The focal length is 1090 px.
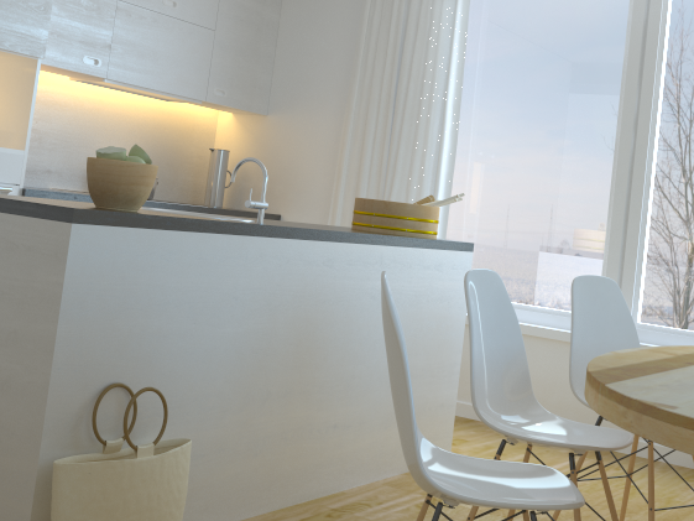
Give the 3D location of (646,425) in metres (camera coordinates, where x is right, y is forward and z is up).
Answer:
(0.58, 2.17, -0.32)

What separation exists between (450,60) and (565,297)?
4.74 feet

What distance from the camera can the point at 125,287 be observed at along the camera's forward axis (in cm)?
305

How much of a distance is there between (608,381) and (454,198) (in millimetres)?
2376

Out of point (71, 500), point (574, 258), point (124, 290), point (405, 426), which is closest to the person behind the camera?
point (405, 426)

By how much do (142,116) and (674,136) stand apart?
3.02 m

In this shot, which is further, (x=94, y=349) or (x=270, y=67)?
(x=270, y=67)

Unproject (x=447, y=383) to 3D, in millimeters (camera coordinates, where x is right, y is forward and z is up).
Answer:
(433, 4816, -522)

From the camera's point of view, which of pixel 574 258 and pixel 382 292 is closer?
pixel 382 292

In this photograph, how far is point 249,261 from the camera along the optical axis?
351 cm

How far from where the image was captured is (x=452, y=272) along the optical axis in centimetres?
474

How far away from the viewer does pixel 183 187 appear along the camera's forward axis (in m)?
6.81

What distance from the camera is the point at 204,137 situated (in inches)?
272

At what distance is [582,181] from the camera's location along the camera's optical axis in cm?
579

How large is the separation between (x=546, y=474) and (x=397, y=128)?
3748 mm

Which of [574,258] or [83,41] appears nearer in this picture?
[83,41]

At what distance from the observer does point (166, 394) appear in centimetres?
326

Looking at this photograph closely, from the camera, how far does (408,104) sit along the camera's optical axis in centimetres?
614

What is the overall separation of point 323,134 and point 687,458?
2.72 m

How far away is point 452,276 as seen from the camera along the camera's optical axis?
474 centimetres

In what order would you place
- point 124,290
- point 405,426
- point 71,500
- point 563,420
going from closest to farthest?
point 405,426 < point 71,500 < point 124,290 < point 563,420

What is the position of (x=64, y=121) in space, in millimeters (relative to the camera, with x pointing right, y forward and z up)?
(-1530, 5920, 751)

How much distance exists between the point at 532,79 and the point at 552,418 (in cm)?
294
